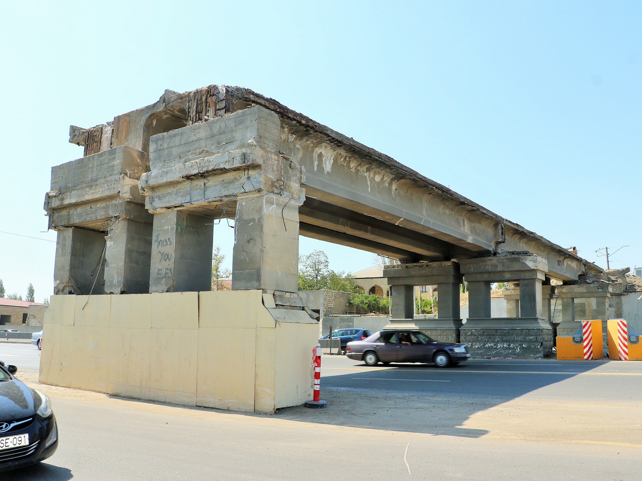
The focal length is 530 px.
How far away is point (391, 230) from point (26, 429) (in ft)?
58.4

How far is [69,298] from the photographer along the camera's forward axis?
534 inches

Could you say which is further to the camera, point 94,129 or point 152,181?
point 94,129

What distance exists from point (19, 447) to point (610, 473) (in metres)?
5.86

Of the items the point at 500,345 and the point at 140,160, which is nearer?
the point at 140,160

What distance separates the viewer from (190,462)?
5.90 meters

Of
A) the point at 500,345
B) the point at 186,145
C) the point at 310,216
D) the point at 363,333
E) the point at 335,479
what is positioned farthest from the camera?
the point at 363,333

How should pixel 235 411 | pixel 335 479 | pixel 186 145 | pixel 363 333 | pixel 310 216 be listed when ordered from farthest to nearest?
1. pixel 363 333
2. pixel 310 216
3. pixel 186 145
4. pixel 235 411
5. pixel 335 479

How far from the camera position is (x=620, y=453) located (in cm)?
637

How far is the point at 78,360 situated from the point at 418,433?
8978mm

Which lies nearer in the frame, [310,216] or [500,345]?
[310,216]

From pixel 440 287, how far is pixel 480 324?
2869mm

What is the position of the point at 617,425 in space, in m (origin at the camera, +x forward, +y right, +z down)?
(8.30, 4.71, 2.95)

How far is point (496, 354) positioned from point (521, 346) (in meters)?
1.20

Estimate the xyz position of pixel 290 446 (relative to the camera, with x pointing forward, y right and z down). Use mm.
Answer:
(6772, -393, 2650)

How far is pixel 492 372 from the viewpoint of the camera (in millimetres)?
17734

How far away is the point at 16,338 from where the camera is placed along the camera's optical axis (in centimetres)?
4713

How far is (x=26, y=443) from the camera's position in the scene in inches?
199

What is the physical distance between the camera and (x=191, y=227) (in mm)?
12207

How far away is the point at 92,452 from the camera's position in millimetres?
6288

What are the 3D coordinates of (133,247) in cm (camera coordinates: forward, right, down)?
(1346, -476, 17)

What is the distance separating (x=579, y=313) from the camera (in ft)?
134

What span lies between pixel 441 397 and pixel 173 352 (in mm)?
6045
